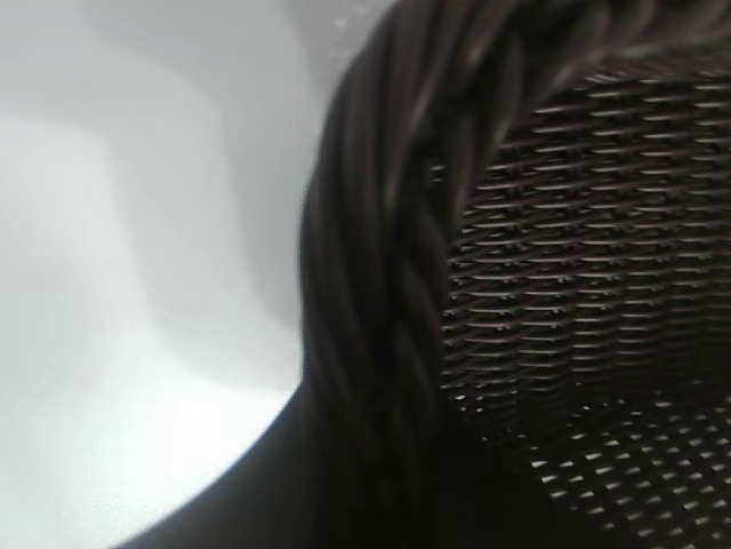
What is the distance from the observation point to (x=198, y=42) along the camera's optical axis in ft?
0.573

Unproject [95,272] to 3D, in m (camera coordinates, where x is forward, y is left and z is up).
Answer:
(0.187, 0.087, -0.004)

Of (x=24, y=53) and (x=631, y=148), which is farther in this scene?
(x=631, y=148)

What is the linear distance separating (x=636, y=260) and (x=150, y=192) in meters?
0.186

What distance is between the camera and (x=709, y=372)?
0.849ft

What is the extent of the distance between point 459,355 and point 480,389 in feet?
0.064

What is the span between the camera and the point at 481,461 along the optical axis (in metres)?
0.081

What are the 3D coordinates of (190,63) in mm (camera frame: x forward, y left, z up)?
(176, 54, 58)

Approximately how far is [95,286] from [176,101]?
64 millimetres

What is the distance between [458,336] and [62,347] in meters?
0.140

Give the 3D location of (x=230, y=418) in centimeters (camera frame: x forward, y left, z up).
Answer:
(21.6, 5.2, -5.8)

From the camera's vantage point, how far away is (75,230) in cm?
18.1

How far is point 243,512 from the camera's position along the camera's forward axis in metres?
0.066

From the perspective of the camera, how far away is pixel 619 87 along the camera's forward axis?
215 millimetres

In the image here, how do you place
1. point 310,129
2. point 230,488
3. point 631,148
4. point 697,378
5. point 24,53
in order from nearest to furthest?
1. point 230,488
2. point 24,53
3. point 310,129
4. point 631,148
5. point 697,378

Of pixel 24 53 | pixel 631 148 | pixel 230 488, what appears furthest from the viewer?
pixel 631 148

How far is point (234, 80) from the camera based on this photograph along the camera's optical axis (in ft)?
0.593

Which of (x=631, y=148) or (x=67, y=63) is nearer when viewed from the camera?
(x=67, y=63)

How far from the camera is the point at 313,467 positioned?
0.079 meters

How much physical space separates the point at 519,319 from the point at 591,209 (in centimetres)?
5.1

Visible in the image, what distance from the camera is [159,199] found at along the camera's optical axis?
0.608 feet

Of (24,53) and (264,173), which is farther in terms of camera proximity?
(264,173)

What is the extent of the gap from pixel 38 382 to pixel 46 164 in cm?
7.2
